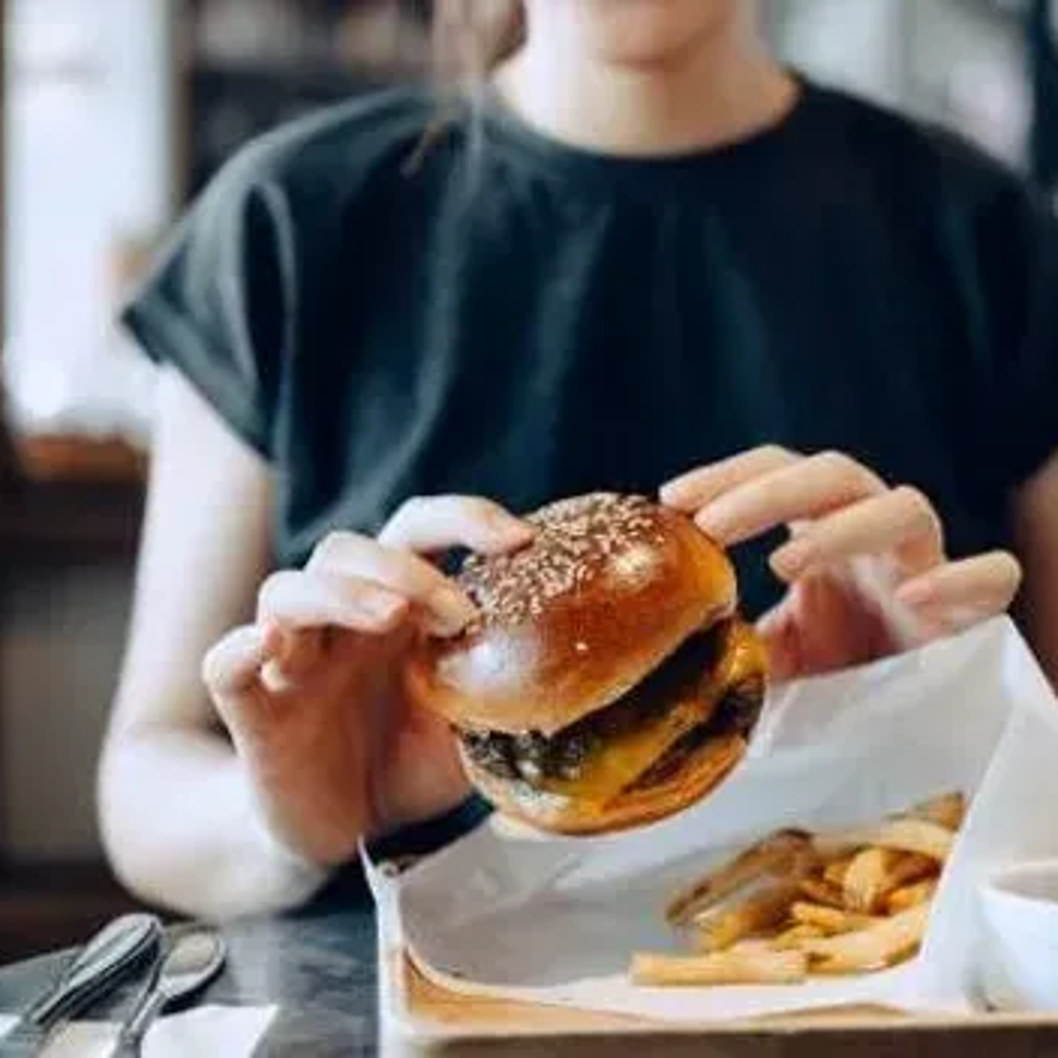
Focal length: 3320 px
Physically, the burger patty at x=617, y=722 is about 0.09 m in length.
Edge to edge, the hamburger spans 0.11 m.
The z-distance from the camera to the hamburger is 1.02 m.
Of the short sleeve at x=1038, y=326 and the burger patty at x=617, y=722, the lower depth value goes to the burger patty.
